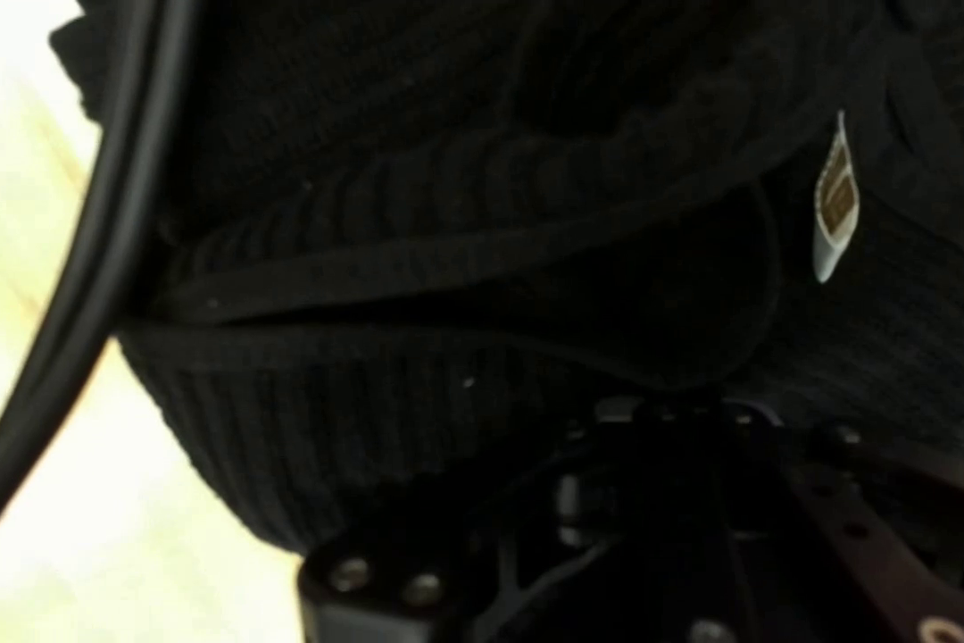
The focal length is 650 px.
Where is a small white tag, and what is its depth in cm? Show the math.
Position in the image: (836, 188)
Edge pixels: (814, 196), (859, 197)
Apparent size = √((859 − 814)² + (197 − 196)²) = 45 px
Actual size ≈ 1.1 cm
Depth = focal length × actual size ÷ apparent size = 650 × 1.1 ÷ 45 = 15.9 cm
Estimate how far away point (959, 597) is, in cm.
7.4
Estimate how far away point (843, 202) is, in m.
0.154
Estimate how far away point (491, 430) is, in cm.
14.0
